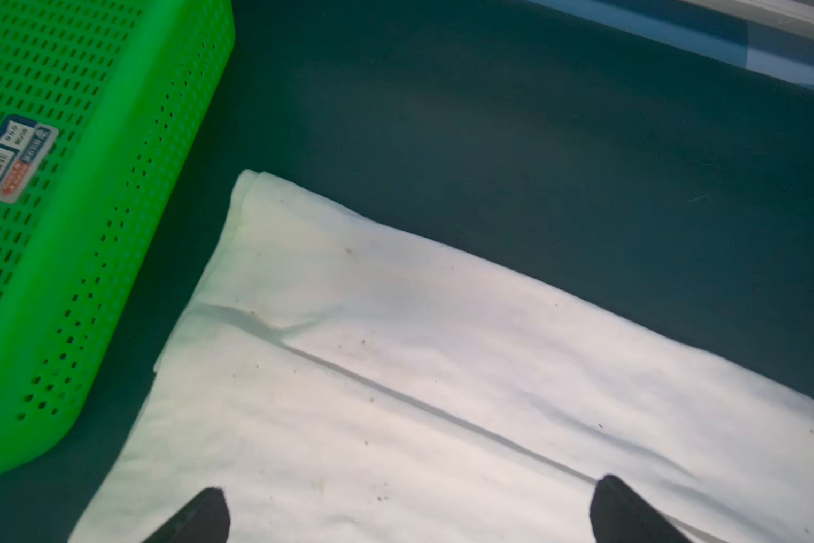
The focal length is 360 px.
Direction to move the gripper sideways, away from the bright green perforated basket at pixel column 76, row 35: right.
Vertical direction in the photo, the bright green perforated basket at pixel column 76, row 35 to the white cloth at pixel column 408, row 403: down.
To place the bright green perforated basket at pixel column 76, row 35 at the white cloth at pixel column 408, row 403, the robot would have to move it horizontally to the right in the image.
